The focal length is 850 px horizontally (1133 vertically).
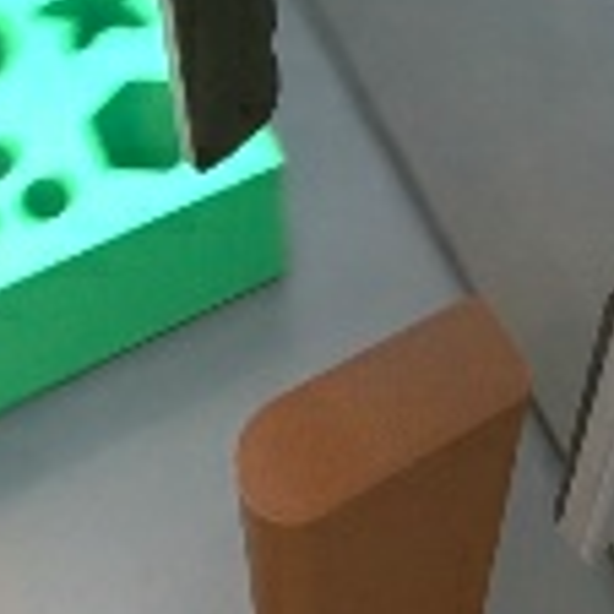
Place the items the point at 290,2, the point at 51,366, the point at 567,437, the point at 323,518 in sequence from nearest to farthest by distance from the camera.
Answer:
the point at 323,518 → the point at 567,437 → the point at 51,366 → the point at 290,2

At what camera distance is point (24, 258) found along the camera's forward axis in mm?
339

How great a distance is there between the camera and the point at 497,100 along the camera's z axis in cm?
39.1

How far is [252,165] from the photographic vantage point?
36.4 centimetres

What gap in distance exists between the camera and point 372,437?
16.7 centimetres

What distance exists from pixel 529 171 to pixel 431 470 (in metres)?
0.225

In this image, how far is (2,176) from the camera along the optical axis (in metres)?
0.385

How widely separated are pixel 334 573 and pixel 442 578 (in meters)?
0.039

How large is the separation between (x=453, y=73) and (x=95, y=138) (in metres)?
0.167

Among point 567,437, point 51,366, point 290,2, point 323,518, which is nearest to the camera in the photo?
point 323,518

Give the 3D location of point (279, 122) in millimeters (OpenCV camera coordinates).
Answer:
(-13, -71, 460)

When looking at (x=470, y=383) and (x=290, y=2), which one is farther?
(x=290, y=2)

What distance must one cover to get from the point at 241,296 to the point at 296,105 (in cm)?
10.7

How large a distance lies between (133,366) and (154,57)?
4.27 inches

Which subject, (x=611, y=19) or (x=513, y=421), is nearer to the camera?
(x=513, y=421)

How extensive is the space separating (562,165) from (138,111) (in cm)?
19.1

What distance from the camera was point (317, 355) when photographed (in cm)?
37.6

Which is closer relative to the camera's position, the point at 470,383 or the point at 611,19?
the point at 470,383

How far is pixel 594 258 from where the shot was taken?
34.0 cm

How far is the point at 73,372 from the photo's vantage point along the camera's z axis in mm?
371

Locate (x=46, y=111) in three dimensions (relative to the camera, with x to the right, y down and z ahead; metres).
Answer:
(-0.113, -0.062, 0.386)

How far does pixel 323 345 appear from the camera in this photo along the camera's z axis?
1.245 ft

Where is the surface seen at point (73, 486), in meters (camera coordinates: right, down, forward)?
(-0.094, 0.055, 0.344)
